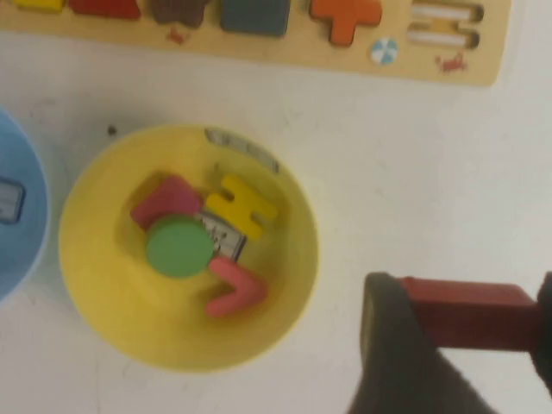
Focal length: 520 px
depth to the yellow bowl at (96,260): 10.1 in.
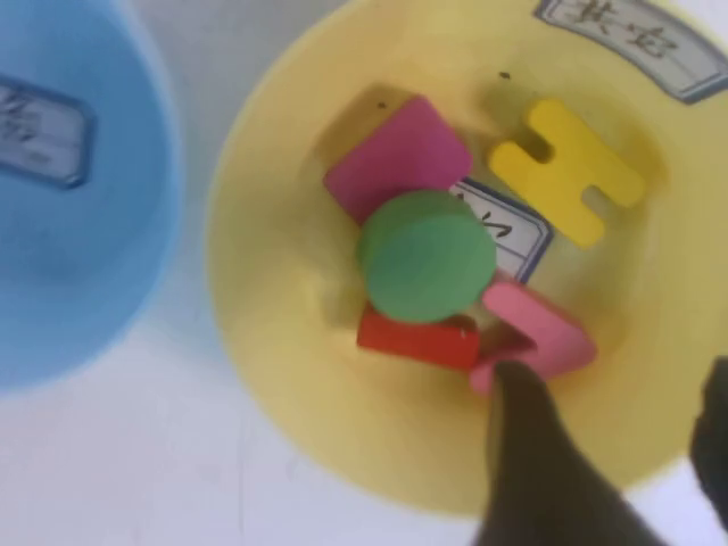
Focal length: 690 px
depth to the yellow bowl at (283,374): 6.6 in.
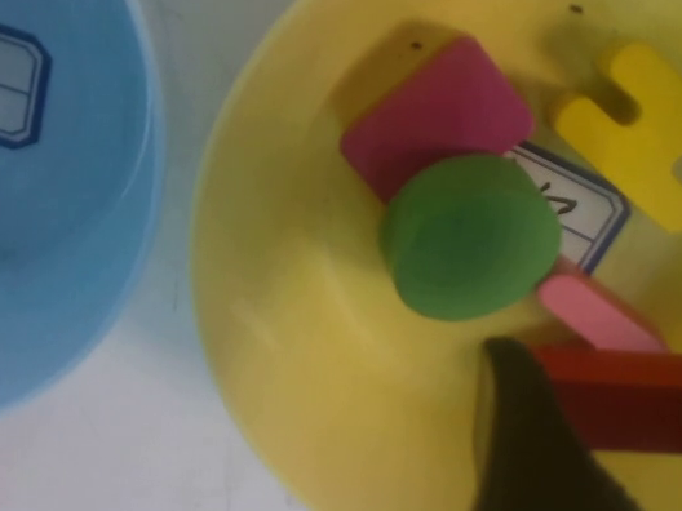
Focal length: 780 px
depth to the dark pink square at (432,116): 5.8 in.
